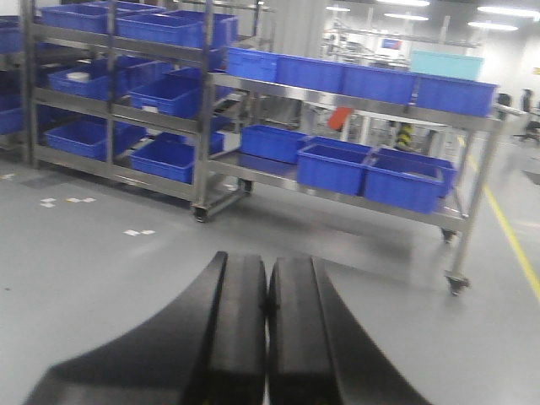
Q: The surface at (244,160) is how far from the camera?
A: 2.58 m
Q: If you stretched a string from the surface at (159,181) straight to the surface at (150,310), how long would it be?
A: 1.18 m
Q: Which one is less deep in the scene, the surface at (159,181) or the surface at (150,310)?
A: the surface at (150,310)
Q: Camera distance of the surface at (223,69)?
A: 2.52 m
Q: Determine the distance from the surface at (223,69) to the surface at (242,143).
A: 0.49 m
